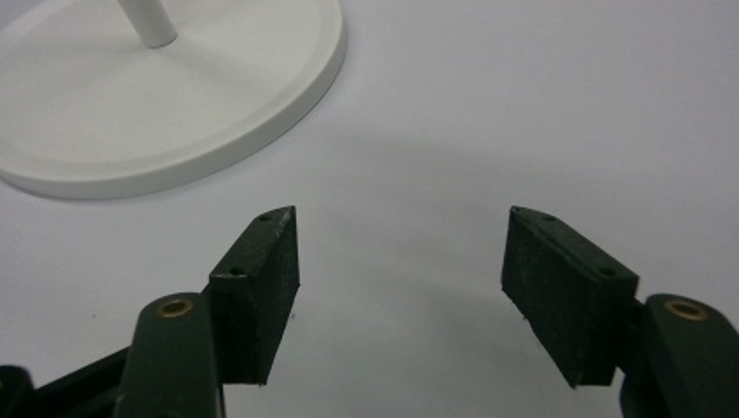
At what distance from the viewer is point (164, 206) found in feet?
0.481

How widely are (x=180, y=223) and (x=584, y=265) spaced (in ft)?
0.433

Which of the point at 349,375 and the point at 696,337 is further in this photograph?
the point at 349,375

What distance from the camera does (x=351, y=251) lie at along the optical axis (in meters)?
0.131

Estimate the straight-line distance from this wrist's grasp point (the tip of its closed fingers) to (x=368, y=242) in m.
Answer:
0.023

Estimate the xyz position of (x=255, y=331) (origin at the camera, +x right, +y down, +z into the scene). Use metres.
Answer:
(-0.020, 0.022, 0.067)

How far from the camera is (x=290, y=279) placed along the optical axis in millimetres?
90

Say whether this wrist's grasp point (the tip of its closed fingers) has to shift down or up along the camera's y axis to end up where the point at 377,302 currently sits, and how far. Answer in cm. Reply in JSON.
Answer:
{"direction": "down", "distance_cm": 2.1}

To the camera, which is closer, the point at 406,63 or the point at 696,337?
the point at 696,337

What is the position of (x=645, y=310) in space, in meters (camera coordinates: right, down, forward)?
(0.047, 0.017, 0.063)

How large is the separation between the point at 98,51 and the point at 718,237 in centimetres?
29.0

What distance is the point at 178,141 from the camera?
15.6 cm

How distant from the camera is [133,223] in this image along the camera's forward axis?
143 mm

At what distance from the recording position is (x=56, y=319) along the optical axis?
12.2 cm

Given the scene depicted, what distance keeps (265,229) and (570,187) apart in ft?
0.381

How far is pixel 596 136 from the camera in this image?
0.511 feet

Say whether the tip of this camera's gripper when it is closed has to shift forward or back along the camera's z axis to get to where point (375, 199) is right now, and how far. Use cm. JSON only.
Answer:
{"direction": "forward", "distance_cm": 3.1}

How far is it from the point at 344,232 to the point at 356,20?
14.1cm

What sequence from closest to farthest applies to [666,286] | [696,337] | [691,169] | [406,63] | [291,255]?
1. [696,337]
2. [291,255]
3. [666,286]
4. [691,169]
5. [406,63]

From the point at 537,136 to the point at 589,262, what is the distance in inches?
3.99

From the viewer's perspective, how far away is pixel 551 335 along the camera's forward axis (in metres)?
0.078

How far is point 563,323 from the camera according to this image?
73 millimetres

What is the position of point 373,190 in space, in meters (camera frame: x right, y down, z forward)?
(0.002, -0.007, 0.146)

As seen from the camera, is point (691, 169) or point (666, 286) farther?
point (691, 169)

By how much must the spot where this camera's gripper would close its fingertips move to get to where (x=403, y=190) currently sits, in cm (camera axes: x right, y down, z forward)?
(0.5, -1.6, 3.3)

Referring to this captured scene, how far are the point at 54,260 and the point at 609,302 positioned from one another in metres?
0.170

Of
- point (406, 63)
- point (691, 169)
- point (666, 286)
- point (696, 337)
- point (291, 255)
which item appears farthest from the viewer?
point (406, 63)
